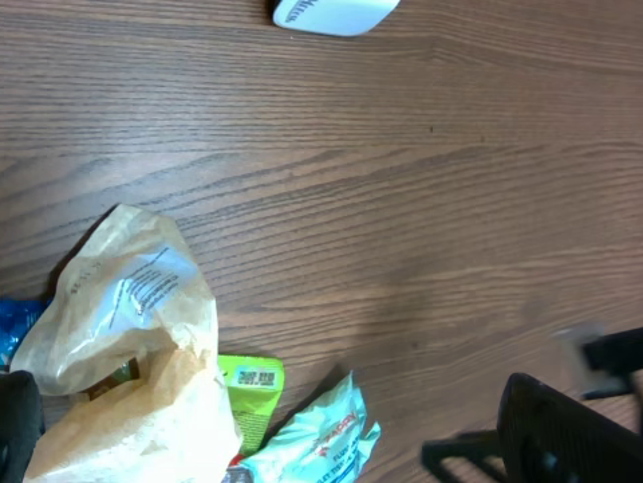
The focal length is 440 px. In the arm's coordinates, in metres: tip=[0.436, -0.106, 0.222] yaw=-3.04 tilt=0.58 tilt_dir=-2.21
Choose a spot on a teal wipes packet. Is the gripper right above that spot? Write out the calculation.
Teal wipes packet: at (316, 451)
Spot straight below the gripper: (145, 293)
Gap right in the picture ~ 0.141 m
Gap up in the picture ~ -0.142 m
Picture right, in the arm's axes = (cos(yaw), sin(yaw)) = (cos(-3.04), sin(-3.04)) = (-0.995, -0.101)
Picture up, in the arm's axes = (-sin(yaw), cos(yaw)) = (0.101, -0.995)
Move = gap right * picture right + gap up * picture up = 0.141 * (-0.995, -0.101) + (-0.142) * (0.101, -0.995) = (-0.155, 0.127) m
New position = tip + move = (0.436, -0.106) + (-0.155, 0.127) = (0.281, 0.021) m
Distance to move = sqrt((-0.155)**2 + 0.127**2) = 0.200 m
Lined up (within 0.02 m)? 0.200 >= 0.02, so no
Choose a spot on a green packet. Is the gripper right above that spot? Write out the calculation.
Green packet: at (253, 374)
Spot straight below the gripper: (145, 293)
Gap right in the picture ~ 0.090 m
Gap up in the picture ~ -0.076 m
Picture right, in the arm's axes = (cos(yaw), sin(yaw)) = (cos(-3.04), sin(-3.04)) = (-0.995, -0.101)
Picture up, in the arm's axes = (-sin(yaw), cos(yaw)) = (0.101, -0.995)
Move = gap right * picture right + gap up * picture up = 0.090 * (-0.995, -0.101) + (-0.076) * (0.101, -0.995) = (-0.097, 0.067) m
New position = tip + move = (0.436, -0.106) + (-0.097, 0.067) = (0.339, -0.039) m
Distance to move = sqrt((-0.097)**2 + 0.067**2) = 0.118 m
Lined up (within 0.02 m)? 0.118 >= 0.02, so no
